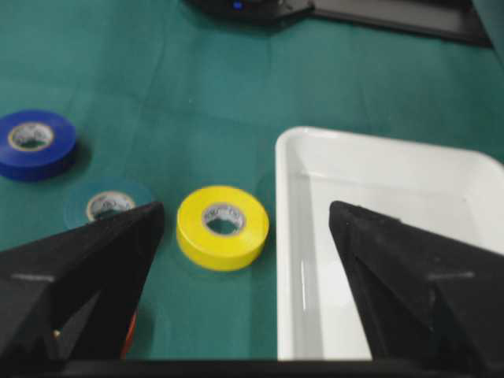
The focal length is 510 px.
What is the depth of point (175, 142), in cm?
49.2
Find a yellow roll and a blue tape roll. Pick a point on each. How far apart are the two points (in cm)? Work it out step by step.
Yellow roll: pixel (216, 251), depth ≈ 38.7 cm
Blue tape roll: pixel (37, 138), depth ≈ 45.2 cm
Offset across the image ≈ 18.7 cm
Depth offset = 45.2 − 38.7 = 6.5 cm
Total distance = √(offset across the image² + depth offset²) = √(18.7² + 6.5²) = 19.8 cm
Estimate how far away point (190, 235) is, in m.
0.39
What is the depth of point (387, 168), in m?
0.49
